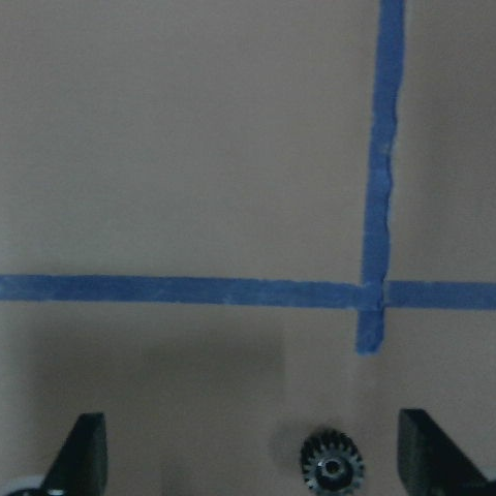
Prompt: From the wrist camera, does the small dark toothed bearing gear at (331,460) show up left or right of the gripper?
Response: Right.

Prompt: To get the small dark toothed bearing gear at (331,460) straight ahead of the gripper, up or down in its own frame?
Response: Down.

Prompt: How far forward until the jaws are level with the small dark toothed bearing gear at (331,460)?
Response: 0.012 m.

